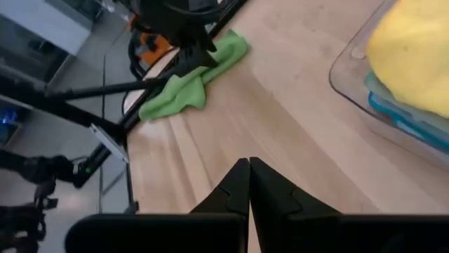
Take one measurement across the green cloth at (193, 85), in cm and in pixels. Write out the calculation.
Real size ≈ 29.6 cm
Edges: (161, 117), (243, 37)
Apparent size = √((243 − 161)² + (117 − 37)²) = 115 px
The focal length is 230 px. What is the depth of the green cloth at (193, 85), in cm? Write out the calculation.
Depth = focal length × real size ÷ apparent size = 230 × 29.6 ÷ 115 = 59.2 cm
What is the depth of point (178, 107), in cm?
57.6
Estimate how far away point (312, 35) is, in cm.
41.0
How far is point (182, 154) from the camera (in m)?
0.514
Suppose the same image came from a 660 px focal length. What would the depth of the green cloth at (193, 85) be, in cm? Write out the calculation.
Depth = focal length × real size ÷ apparent size = 660 × 29.6 ÷ 115 = 169.9 cm
